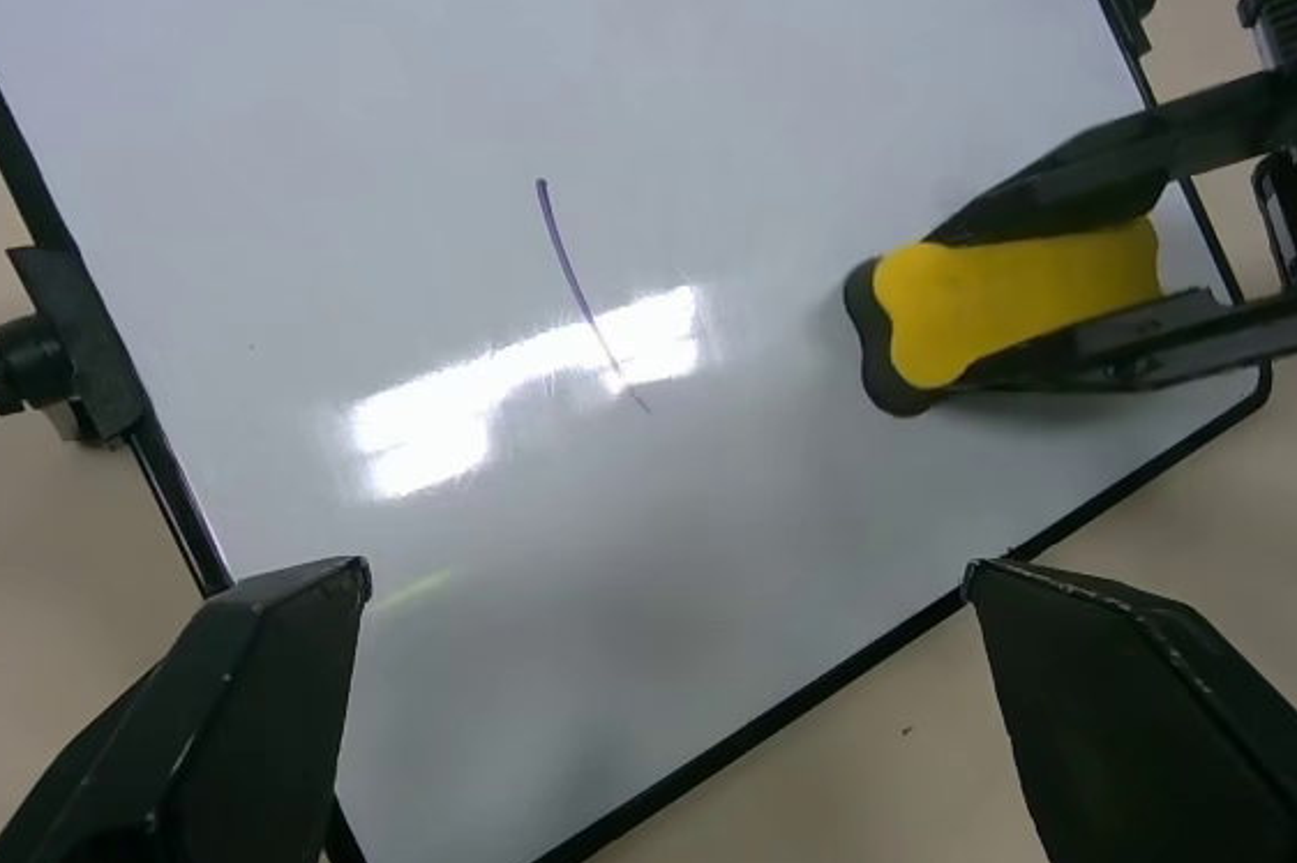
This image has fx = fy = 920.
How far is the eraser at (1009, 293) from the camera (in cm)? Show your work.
Real span ~ 6.8 cm
Opposite edges: (863, 350), (1158, 236)
Span in pixels = sqrt((1158 - 863)**2 + (350 - 236)**2) = 316 px
Depth = focal length * real span / span in pixels = 920 * 6.8 / 316 = 19.8 cm
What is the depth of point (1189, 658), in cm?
7.1
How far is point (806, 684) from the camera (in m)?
0.19
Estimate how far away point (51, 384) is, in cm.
13.9
